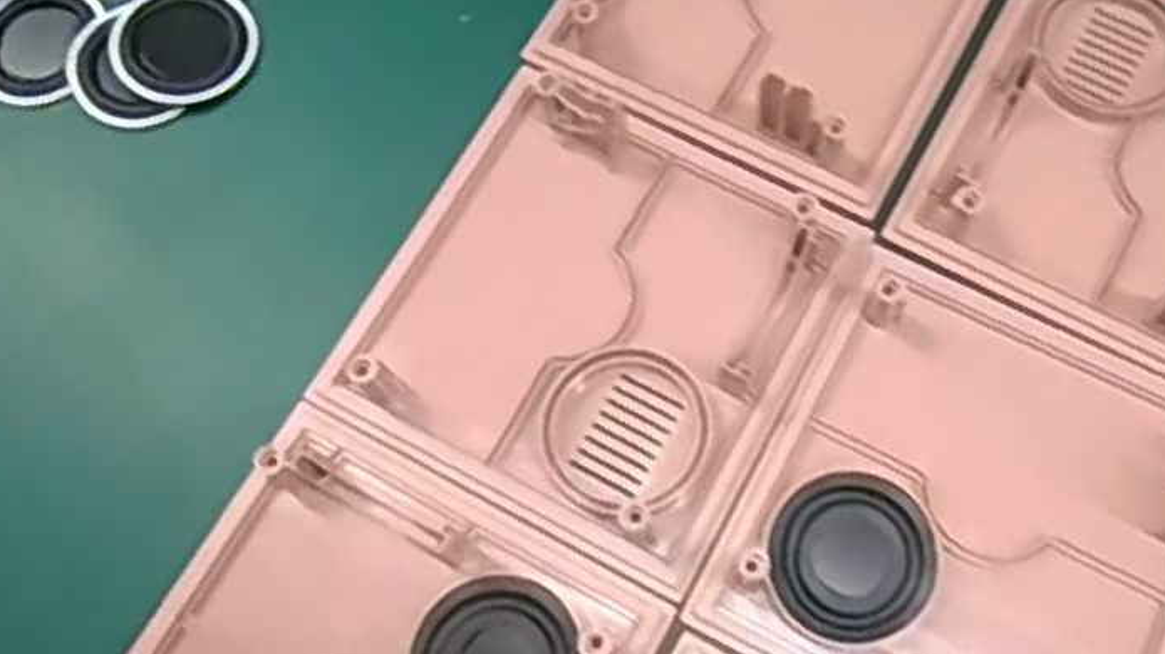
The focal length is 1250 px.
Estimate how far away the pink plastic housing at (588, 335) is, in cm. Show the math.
Edge pixels: (680, 140), (489, 502)
True span ≈ 10.4 cm
Span in the image = √((680 - 489)² + (502 - 140)²) = 409 px
Depth = focal length × true span / span in the image = 1250 × 10.4 / 409 = 31.8 cm
